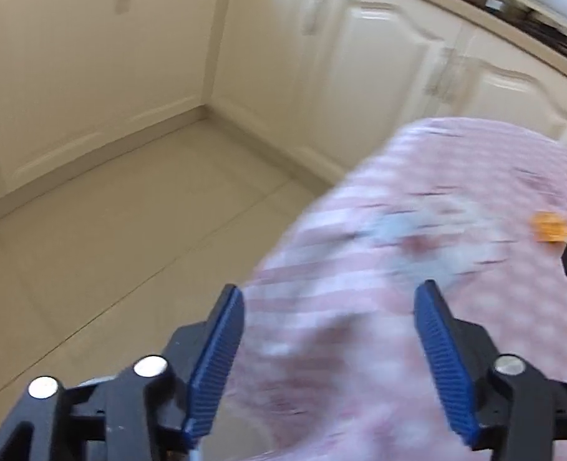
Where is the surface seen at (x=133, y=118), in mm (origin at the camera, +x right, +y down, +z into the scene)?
(-518, -366, 1201)

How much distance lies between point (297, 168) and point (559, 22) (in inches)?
38.33

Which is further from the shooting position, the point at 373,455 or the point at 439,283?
the point at 439,283

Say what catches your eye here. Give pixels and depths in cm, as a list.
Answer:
- pink checked table (524, 327): 19.3 cm
- orange scrap (549, 227): 26.3 cm

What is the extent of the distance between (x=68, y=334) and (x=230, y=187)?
0.71 m

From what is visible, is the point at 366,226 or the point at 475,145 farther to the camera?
the point at 475,145

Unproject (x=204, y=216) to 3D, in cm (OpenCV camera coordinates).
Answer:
(-24.4, -3.9, 116.6)

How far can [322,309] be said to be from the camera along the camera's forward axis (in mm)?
243

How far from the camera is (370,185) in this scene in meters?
0.27

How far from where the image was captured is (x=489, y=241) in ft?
0.80

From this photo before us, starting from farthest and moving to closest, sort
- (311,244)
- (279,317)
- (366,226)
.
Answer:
(279,317) > (311,244) > (366,226)

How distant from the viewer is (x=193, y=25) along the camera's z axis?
1134mm

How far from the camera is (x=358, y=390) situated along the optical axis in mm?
201

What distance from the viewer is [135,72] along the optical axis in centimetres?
107.6

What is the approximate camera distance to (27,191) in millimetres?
995

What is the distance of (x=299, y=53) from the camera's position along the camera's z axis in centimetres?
109.2

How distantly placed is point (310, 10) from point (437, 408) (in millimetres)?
1106

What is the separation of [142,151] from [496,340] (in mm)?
1337
